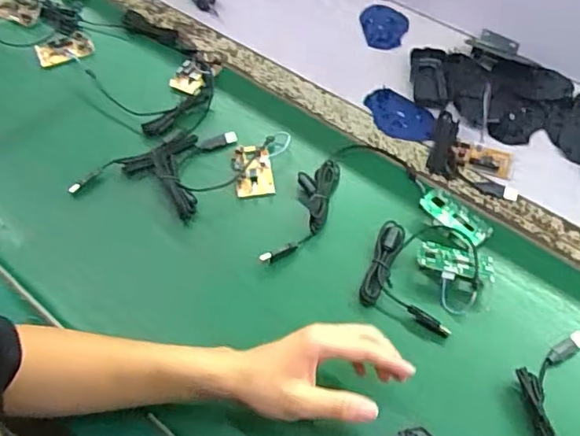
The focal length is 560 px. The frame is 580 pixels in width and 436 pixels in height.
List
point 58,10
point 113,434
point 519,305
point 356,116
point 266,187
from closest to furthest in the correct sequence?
1. point 113,434
2. point 519,305
3. point 266,187
4. point 356,116
5. point 58,10

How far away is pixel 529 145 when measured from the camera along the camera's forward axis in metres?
0.734

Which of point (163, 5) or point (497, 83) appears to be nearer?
point (497, 83)

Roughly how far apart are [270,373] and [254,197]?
0.901 feet

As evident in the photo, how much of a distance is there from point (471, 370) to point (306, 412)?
0.624 ft

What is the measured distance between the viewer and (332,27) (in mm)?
891

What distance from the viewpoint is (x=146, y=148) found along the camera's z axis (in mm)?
730

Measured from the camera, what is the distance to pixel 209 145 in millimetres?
731

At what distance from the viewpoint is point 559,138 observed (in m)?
0.731

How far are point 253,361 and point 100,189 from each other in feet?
1.132

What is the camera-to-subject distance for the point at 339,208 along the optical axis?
2.165 ft

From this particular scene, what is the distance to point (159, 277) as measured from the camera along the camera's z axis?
2.111ft

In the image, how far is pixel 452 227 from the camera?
0.627 metres

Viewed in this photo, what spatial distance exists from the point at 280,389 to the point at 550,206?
40.7cm

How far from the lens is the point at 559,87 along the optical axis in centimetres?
77.8

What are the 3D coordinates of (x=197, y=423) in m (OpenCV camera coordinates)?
(-0.085, 0.189, 0.518)

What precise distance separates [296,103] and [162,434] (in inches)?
18.23

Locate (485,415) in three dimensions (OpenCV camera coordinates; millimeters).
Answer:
(180, 182, 519)

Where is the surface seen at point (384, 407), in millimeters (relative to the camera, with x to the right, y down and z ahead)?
(88, 175, 522)

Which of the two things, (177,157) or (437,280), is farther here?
(177,157)

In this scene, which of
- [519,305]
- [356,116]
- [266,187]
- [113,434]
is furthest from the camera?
[356,116]

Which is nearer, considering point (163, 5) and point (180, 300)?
point (180, 300)

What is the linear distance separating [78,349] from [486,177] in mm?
492
